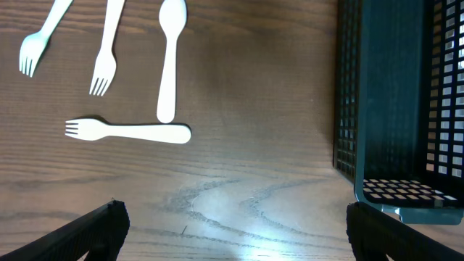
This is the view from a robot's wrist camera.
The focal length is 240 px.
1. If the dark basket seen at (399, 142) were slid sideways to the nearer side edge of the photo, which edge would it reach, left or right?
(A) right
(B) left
A
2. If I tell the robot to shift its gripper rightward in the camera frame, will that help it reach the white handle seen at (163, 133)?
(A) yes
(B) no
B
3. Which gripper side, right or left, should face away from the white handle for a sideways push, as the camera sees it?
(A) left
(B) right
B
